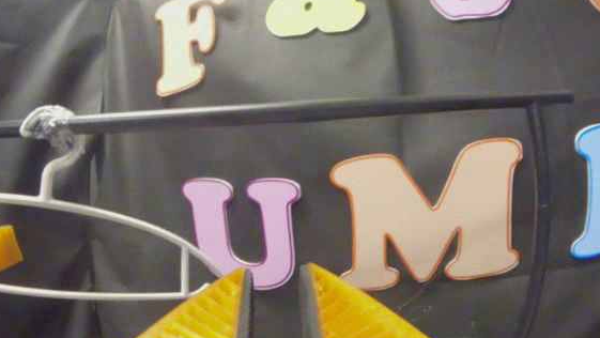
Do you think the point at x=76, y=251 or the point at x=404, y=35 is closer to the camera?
the point at x=404, y=35
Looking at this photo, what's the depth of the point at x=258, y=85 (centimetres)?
about 73.1 centimeters
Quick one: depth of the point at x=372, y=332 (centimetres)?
about 9.7 centimeters
